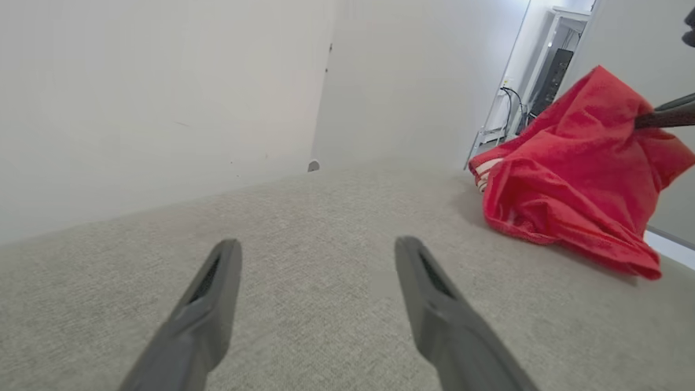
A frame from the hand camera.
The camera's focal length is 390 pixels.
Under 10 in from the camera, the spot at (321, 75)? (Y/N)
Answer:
N
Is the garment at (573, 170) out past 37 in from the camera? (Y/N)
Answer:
N
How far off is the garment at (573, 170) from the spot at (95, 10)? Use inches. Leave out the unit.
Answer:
19
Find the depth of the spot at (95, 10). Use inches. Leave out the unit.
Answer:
13
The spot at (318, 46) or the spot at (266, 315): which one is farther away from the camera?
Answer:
spot at (318, 46)
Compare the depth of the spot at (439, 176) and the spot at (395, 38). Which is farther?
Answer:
spot at (395, 38)
